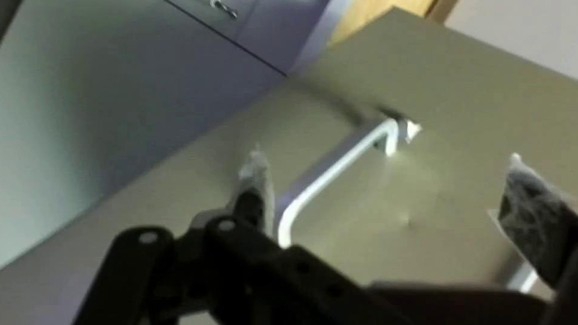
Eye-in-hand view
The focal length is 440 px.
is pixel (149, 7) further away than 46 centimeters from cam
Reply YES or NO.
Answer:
YES
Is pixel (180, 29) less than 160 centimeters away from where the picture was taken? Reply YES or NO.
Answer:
YES
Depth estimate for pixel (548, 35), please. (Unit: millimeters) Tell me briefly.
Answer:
In camera coordinates, pixel (548, 35) has a depth of 572 millimeters.
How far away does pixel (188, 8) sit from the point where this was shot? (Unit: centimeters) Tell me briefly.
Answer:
From the lens, pixel (188, 8) is about 66.7 centimeters away.
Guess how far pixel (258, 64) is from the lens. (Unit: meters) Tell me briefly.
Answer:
The range from the camera to pixel (258, 64) is 0.604 meters.
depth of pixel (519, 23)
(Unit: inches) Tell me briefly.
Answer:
Pixel (519, 23) lies at roughly 23.2 inches from the camera.
